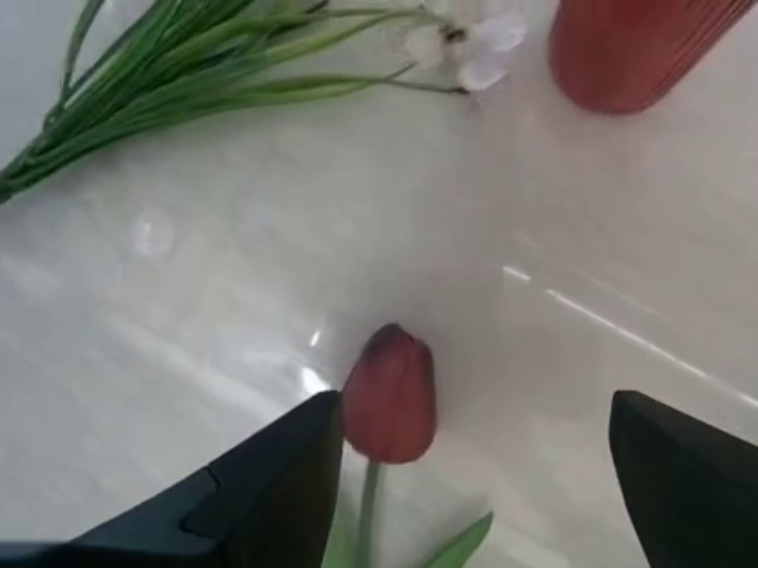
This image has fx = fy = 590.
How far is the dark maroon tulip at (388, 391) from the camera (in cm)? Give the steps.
Real size: about 4.7 cm
Edge pixels: (388, 325), (388, 463)
Apparent size = 463 - 325 = 138 px
Distance = focal length * real size / apparent size = 590 * 4.7 / 138 = 20.1 cm
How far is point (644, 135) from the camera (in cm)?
21.8
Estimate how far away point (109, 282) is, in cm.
22.8
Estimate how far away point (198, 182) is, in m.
0.23
